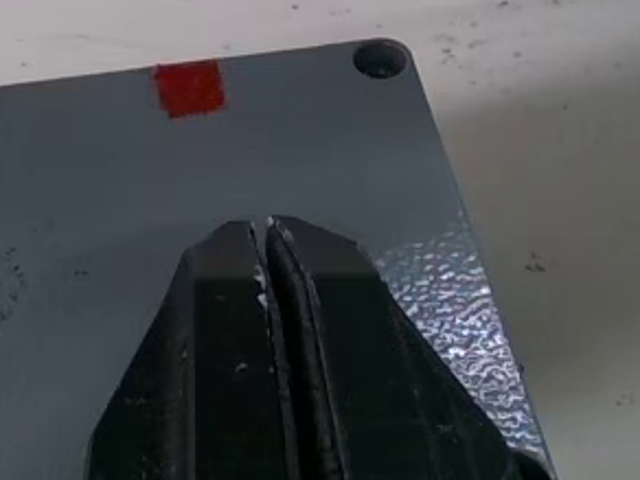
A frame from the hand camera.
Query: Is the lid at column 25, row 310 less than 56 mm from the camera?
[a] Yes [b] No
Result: b
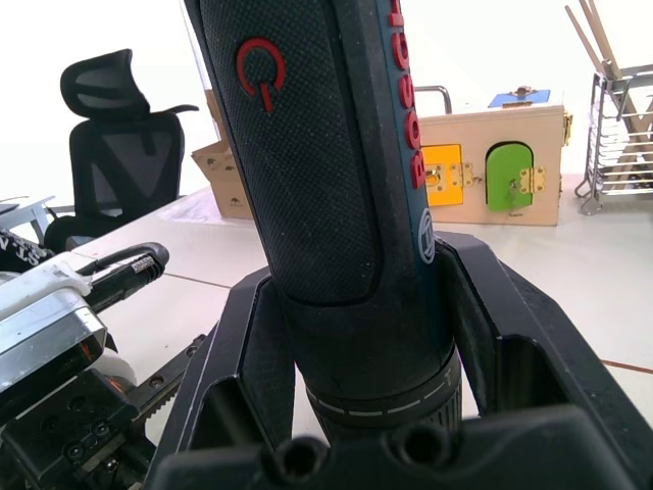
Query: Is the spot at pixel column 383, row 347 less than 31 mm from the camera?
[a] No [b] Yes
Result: a
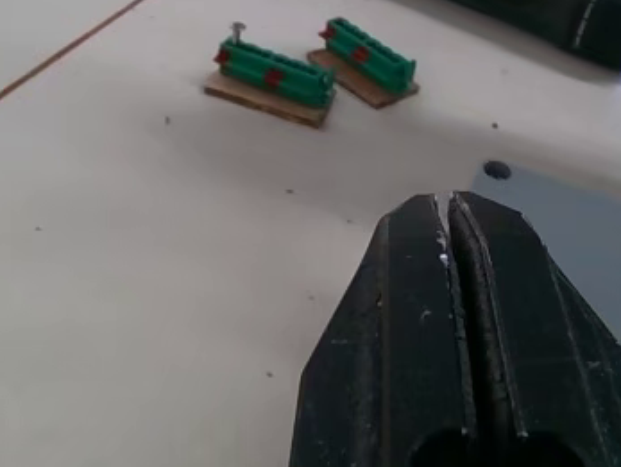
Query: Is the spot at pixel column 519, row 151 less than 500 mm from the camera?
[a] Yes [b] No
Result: a
